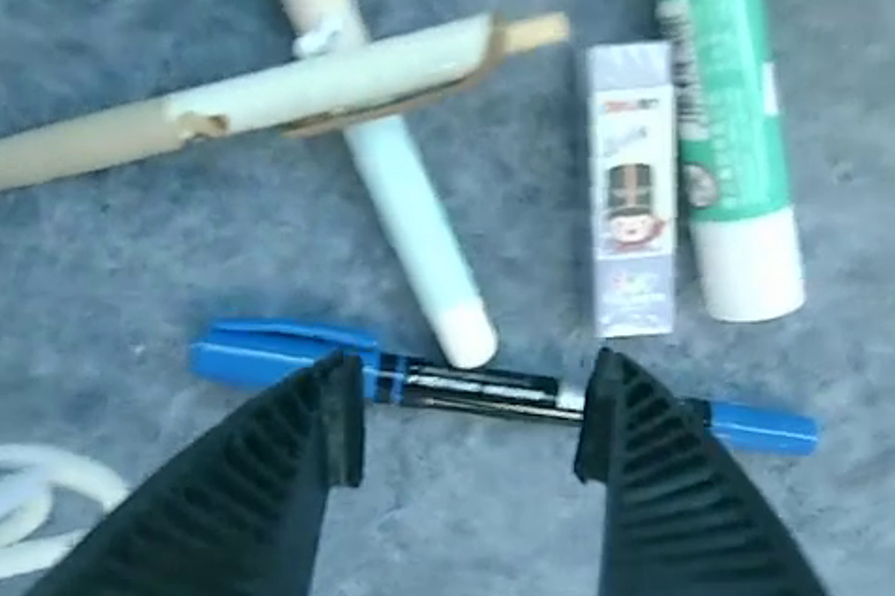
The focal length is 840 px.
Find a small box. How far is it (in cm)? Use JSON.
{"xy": [631, 90], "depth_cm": 16.6}
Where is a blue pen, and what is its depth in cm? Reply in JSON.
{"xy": [239, 353], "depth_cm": 18.0}
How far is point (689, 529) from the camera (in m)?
0.091
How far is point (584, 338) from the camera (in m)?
0.192
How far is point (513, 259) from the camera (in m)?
0.188
